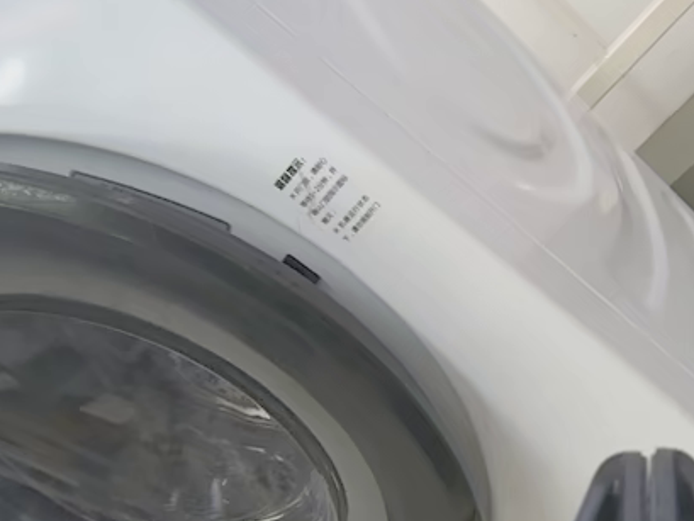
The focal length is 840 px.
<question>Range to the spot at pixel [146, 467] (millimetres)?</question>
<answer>Maybe 598 mm.</answer>
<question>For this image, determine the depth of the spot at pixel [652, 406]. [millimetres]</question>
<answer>446 mm.</answer>
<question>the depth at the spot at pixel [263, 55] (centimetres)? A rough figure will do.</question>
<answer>Roughly 42 cm from the viewpoint.</answer>
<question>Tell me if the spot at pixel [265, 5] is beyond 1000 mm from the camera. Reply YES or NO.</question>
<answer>NO</answer>
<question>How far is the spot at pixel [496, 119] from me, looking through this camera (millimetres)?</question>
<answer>Roughly 543 mm from the viewpoint.</answer>
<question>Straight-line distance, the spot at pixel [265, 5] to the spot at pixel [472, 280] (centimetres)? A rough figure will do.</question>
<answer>16 cm or so.</answer>
